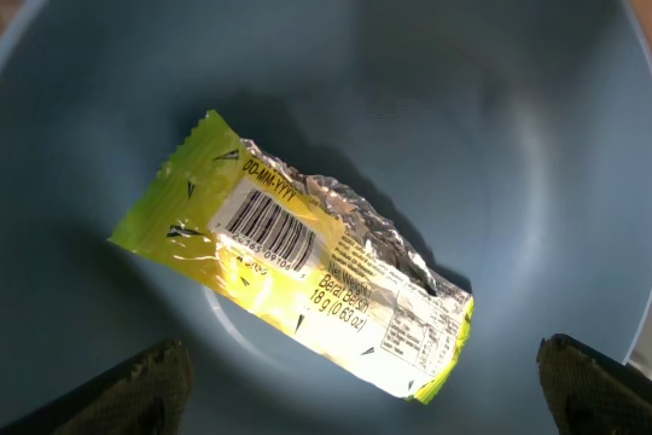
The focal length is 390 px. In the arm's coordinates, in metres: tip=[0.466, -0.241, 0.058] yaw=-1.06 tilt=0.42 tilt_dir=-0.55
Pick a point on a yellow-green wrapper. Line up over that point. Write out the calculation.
Yellow-green wrapper: at (296, 288)
Where the gripper would land: (325, 306)
Error right in the image ≈ -0.009 m
Error up in the image ≈ 0.007 m
Image right, in the arm's axes = (cos(yaw), sin(yaw)) = (cos(-1.06), sin(-1.06)) = (0.489, -0.872)
Image up, in the arm's axes = (-sin(yaw), cos(yaw)) = (0.872, 0.489)
Move = error right × image right + error up × image up = -0.009 × (0.489, -0.872) + 0.007 × (0.872, 0.489) = (0.002, 0.011) m
Goal = tip + move = (0.466, -0.241) + (0.002, 0.011) = (0.468, -0.230) m
Length of the move = √(0.002² + 0.011²) = 0.011 m
Lined up before moving (within 0.02 m)? 0.011 < 0.02, so yes
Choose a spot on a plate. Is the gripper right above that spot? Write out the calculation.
Plate: at (516, 144)
Where the gripper would land: (325, 306)
Error right in the image ≈ 0.083 m
Error up in the image ≈ 0.046 m
Image right, in the arm's axes = (cos(yaw), sin(yaw)) = (cos(-1.06), sin(-1.06)) = (0.489, -0.872)
Image up, in the arm's axes = (-sin(yaw), cos(yaw)) = (0.872, 0.489)
Move = error right × image right + error up × image up = 0.083 × (0.489, -0.872) + 0.046 × (0.872, 0.489) = (0.081, -0.050) m
Goal = tip + move = (0.466, -0.241) + (0.081, -0.050) = (0.547, -0.291) m
Length of the move = √(0.081² + (-0.050)²) = 0.095 m
Lined up (within 0.02 m)? 0.095 ≥ 0.02, so no
